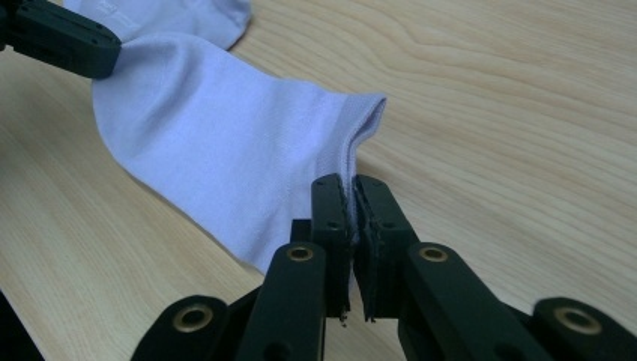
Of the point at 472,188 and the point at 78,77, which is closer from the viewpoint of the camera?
the point at 472,188

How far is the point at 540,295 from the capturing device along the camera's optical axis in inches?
5.03

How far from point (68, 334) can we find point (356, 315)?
0.14m

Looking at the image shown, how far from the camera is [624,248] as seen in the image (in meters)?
0.13

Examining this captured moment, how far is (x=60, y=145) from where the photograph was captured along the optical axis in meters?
0.21

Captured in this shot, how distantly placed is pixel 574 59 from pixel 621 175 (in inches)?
2.67

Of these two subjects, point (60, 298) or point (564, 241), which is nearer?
point (564, 241)

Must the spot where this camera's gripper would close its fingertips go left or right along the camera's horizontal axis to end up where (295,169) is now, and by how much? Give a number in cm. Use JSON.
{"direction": "left", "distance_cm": 1.9}

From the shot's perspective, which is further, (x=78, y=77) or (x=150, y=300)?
(x=78, y=77)

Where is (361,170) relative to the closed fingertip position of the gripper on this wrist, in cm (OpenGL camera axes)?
(1.3, 1.1, -5.2)

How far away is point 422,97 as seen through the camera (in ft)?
0.58

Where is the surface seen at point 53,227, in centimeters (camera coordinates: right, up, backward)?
(-14.7, -2.7, -18.0)

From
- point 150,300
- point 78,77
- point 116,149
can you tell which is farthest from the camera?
point 78,77

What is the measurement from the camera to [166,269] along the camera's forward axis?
0.16 m

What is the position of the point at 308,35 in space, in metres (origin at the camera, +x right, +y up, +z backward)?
(-0.006, 0.094, -0.211)

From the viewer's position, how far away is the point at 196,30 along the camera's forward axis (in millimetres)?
221

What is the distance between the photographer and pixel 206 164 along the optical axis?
0.573 feet

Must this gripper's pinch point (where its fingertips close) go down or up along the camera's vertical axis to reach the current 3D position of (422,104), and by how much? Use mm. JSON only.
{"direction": "up", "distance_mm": 47}

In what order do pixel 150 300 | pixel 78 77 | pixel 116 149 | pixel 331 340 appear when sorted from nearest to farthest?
pixel 331 340, pixel 150 300, pixel 116 149, pixel 78 77

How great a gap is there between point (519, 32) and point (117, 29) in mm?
268

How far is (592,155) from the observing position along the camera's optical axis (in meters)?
0.15

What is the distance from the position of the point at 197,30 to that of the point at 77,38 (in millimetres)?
81

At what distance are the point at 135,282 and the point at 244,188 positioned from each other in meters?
0.07

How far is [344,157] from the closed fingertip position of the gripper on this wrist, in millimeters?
19

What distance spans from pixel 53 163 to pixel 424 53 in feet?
0.77

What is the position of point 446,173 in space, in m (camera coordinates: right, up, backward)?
(0.062, 0.003, -0.156)

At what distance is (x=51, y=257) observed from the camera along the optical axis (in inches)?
6.78
